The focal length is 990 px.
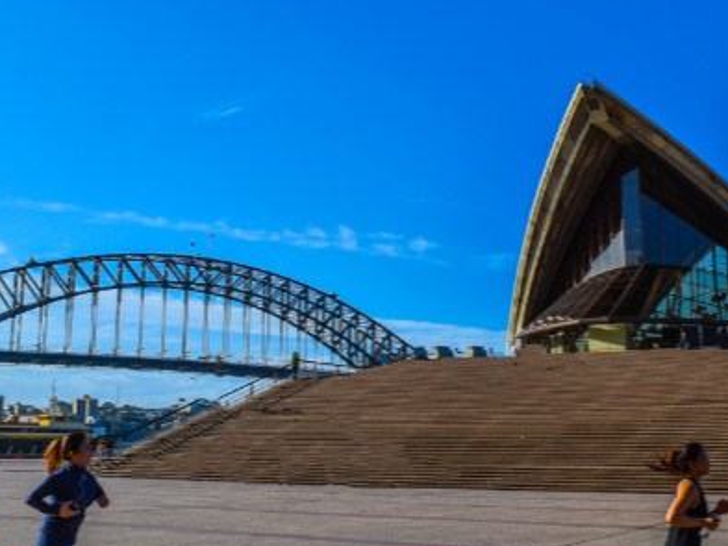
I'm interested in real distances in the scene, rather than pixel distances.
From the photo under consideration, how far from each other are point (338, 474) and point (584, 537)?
12.1m

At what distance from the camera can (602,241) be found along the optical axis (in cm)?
4714

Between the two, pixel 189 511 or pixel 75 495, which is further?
pixel 189 511

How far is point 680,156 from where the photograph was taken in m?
42.0

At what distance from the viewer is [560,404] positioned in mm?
25296

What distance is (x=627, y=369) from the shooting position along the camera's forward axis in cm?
2812

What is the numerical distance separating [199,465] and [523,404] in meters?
8.72

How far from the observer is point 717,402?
903 inches

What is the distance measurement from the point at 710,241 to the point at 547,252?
939 cm

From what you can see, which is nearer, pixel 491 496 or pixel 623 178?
pixel 491 496

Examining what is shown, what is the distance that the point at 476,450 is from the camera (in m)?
23.0

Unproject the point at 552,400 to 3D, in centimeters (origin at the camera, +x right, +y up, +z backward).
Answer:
(494, -334, -2574)

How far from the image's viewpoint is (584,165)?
4633 cm

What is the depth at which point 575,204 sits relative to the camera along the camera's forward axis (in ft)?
160

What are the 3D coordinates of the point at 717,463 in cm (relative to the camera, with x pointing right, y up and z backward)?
(710, -383, -1963)

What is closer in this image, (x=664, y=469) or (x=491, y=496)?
(x=664, y=469)

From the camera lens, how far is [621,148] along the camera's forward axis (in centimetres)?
4503

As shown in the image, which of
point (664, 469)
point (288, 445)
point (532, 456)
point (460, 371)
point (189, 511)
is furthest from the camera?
point (460, 371)

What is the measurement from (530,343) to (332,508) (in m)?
34.3

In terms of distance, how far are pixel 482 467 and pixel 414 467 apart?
5.70ft

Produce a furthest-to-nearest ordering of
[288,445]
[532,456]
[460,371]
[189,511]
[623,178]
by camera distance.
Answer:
[623,178], [460,371], [288,445], [532,456], [189,511]

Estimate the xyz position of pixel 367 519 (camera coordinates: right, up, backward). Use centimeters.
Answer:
(7, -363, -1476)

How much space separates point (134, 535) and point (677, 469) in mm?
8638
